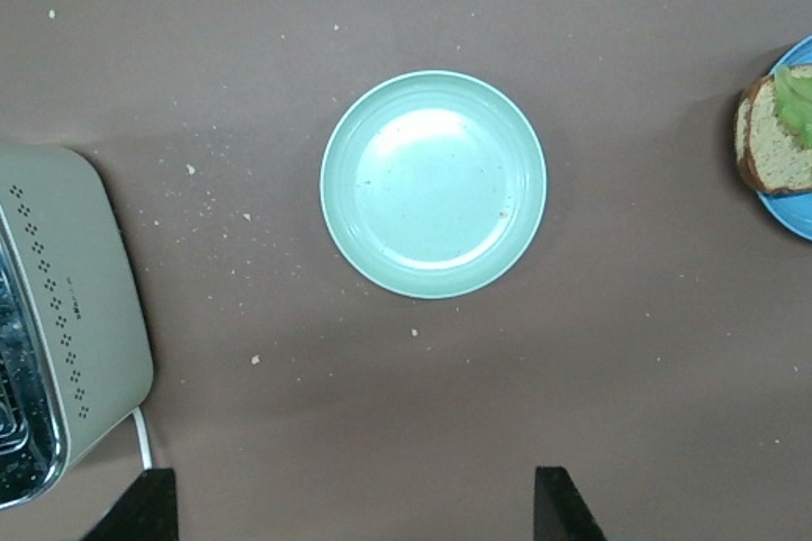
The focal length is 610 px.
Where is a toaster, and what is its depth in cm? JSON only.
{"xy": [24, 352], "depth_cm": 38.2}
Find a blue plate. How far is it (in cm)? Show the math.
Position in the image: (434, 177)
Opposite edges: (433, 72), (433, 297)
Apparent span = 297 - 72 = 225 px
Actual span ≈ 20.0 cm
Depth = focal length × actual span / apparent span = 610 × 20.0 / 225 = 54.2 cm
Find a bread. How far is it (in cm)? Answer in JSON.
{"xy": [775, 164], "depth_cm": 52.0}
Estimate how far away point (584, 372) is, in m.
0.58
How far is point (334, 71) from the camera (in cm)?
54.3
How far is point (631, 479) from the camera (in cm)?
60.0
